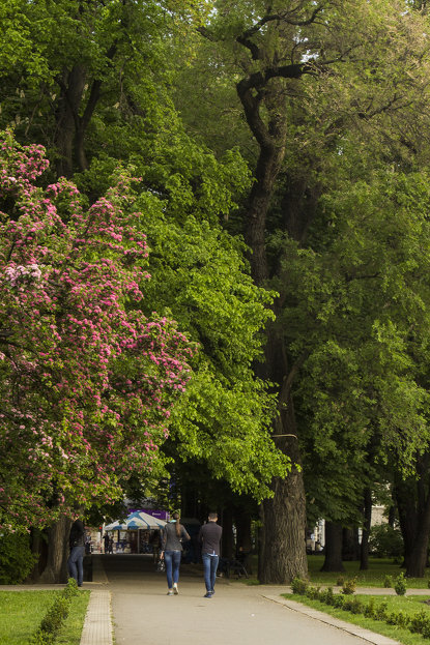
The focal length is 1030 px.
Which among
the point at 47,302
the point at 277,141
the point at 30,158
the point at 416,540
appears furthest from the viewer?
the point at 416,540

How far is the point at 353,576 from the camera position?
36123 millimetres

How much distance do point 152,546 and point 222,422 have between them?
4517cm

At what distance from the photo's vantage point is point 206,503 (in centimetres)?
3723

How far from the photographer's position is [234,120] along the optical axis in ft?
95.1

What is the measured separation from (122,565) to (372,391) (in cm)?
2238

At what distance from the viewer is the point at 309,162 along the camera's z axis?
27.8m

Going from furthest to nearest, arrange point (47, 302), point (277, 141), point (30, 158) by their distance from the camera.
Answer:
point (277, 141)
point (30, 158)
point (47, 302)

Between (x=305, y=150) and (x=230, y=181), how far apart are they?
2096 mm

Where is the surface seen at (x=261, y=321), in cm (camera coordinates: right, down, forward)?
(113, -2, 2494)

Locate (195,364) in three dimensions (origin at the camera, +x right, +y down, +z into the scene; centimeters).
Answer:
(-46, 98, 2370)

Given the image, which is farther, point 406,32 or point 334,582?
point 334,582

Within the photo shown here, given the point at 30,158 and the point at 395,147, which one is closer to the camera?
the point at 30,158

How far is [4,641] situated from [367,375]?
47.5 feet

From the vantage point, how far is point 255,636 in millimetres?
14312

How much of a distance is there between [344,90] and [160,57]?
15.1 feet

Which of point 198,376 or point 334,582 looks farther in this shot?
point 334,582

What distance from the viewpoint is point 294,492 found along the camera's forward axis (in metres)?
27.0

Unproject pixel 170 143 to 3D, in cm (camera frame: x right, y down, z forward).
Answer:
(-113, -455, 2624)

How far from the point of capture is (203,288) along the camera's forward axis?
2310cm

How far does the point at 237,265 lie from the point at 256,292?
924mm

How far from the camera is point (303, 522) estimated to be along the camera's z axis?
27.0m

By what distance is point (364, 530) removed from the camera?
4293cm
